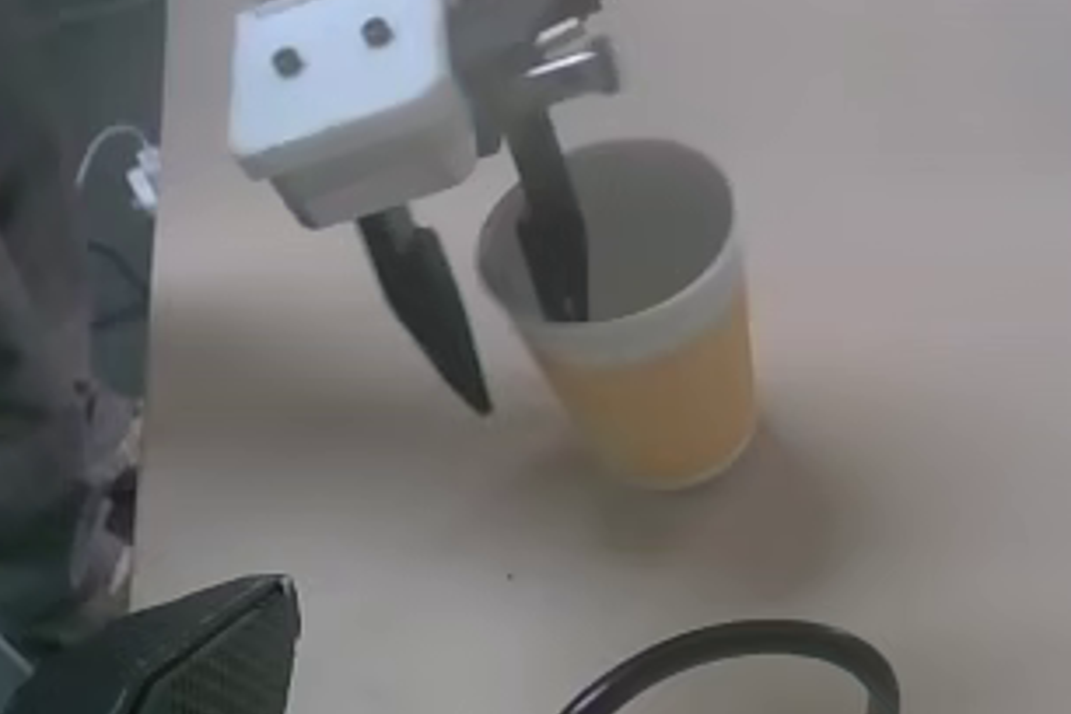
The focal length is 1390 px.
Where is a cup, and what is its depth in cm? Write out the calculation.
Pixel: (656, 376)
Edge pixels: (548, 376), (739, 253)
Size in pixels = √((739 - 548)² + (376 - 253)²) = 227 px
Physical size ≈ 6.2 cm
Distance = focal length × physical size / size in pixels = 1390 × 6.2 / 227 = 38.0 cm
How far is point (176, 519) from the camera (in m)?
0.429
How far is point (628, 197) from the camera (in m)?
0.384
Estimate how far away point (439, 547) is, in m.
0.413
